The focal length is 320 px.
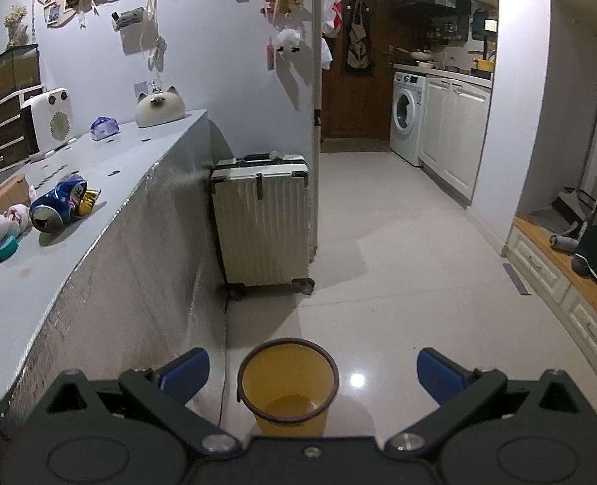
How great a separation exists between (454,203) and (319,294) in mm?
1358

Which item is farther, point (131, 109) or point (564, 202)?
point (564, 202)

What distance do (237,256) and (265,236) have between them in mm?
143

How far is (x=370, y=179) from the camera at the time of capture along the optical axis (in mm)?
2443

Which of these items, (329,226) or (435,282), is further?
(329,226)

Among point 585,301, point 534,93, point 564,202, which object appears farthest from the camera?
point 564,202

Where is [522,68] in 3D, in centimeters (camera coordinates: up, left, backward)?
(91.8, -109.9, -115.0)

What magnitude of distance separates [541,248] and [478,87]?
1054 millimetres

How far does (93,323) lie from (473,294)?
1.445m

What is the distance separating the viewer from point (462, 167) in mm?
1937

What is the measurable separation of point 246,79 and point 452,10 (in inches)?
91.63

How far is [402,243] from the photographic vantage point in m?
1.665

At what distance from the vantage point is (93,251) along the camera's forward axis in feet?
1.072

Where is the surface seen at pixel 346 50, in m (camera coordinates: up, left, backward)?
(1.938, -0.450, -2.791)

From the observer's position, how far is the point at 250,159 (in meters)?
1.184

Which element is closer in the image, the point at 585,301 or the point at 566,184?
the point at 585,301

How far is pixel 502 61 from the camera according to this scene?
1.290 m

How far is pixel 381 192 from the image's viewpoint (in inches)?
87.86

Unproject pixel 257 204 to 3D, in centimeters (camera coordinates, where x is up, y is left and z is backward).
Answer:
(13.5, 14.4, -111.4)

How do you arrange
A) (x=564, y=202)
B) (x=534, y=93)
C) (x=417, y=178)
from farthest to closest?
(x=417, y=178), (x=564, y=202), (x=534, y=93)

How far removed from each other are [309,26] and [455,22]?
223.4 cm

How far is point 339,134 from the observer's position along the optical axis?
10.744 ft

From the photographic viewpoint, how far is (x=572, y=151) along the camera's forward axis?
3.879 feet
